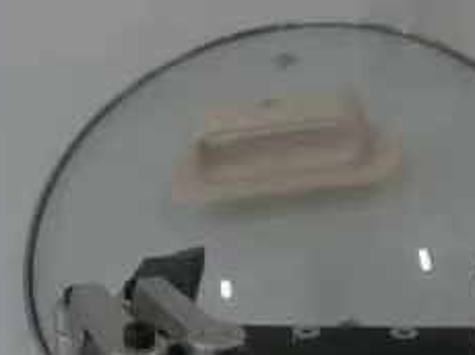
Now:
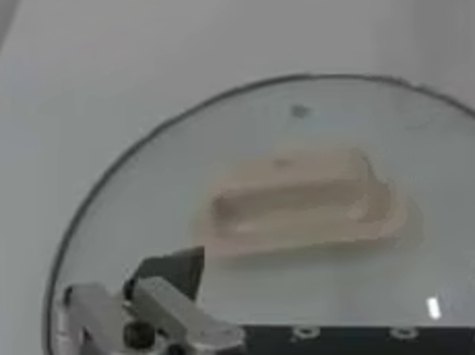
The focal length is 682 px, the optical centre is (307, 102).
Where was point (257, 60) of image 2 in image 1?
[241, 10]
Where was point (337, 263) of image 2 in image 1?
[326, 209]
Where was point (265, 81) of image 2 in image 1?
[250, 30]
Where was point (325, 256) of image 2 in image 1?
[313, 203]
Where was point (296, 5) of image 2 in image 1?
out of view
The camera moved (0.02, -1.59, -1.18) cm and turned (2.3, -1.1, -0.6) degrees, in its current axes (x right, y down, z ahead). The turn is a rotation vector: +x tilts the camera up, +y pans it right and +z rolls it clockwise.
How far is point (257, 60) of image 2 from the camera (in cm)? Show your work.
In image 1: (241, 10)
Lens distortion: small
Without the rotation = (241, 10) rotated by (-2.3, 1.1, 0.6) degrees = (255, 37)
Shift in y = 37 - 60 = -23 px
Pixels from centre = 37 - 102 = -65 px
Depth = (focal length * move down - pixels from centre * move ahead) / shift = (682 * (-1.59) - (-65) * (-1.18)) / (-23) = (-1084.38 - 76.7) / (-23) = -1161.08 / (-23) = 50.5 cm
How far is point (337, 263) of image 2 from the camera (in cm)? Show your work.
In image 1: (326, 209)
Lens distortion: small
Without the rotation = (326, 209) rotated by (-2.3, 1.1, 0.6) degrees = (338, 238)
Shift in y = 238 - 263 = -25 px
Pixels from centre = 238 - 102 = 136 px
Depth = (focal length * move down - pixels from centre * move ahead) / shift = (682 * (-1.59) - 136 * (-1.18)) / (-25) = (-1084.38 - (-160.48)) / (-25) = -923.9 / (-25) = 37.0 cm
